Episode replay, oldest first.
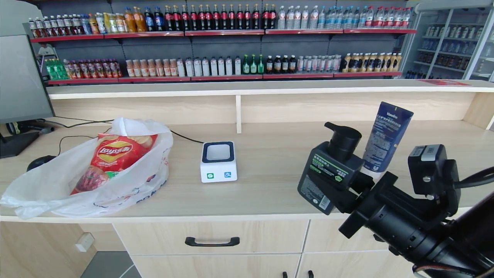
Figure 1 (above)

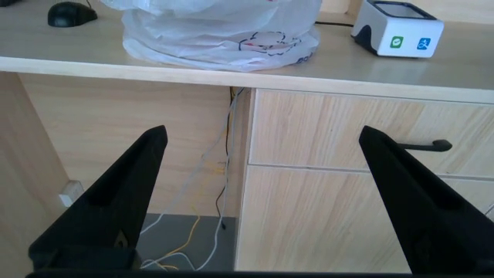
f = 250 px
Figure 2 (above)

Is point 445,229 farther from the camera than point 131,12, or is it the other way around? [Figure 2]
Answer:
That would be point 131,12.
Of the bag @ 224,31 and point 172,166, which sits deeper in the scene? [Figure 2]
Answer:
I'd go with point 172,166.
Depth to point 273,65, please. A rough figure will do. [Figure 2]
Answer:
Approximately 12 inches.
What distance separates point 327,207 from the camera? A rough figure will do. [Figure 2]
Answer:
It's roughly 19 inches from the lens.
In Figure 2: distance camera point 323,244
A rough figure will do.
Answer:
That's 22 inches.
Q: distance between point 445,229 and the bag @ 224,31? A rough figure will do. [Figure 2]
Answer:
The distance is about 11 inches.
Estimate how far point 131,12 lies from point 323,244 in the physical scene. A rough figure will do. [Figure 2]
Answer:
It comes to 21 inches.
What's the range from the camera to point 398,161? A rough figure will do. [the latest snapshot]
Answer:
Approximately 4 inches.
